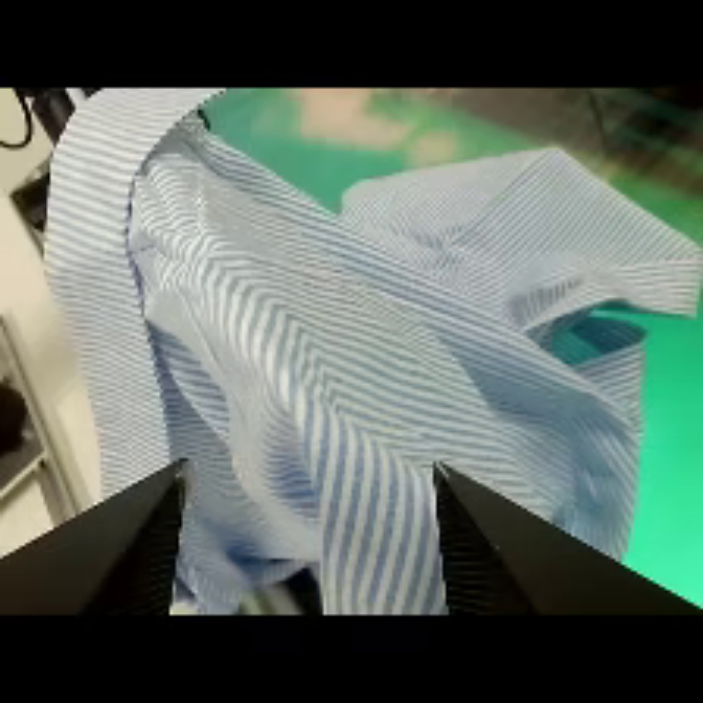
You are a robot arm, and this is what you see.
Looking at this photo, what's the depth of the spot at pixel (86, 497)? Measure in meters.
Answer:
The camera is 0.632 m from the spot at pixel (86, 497).
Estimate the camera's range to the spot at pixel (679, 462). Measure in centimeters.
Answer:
Somewhere near 39.5 cm.
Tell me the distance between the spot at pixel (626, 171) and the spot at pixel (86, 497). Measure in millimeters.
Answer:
Roughly 506 mm in a straight line.
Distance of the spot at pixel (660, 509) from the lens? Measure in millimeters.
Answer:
Close to 389 mm.
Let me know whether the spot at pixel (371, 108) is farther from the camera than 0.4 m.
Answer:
yes
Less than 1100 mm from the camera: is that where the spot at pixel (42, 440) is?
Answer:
yes
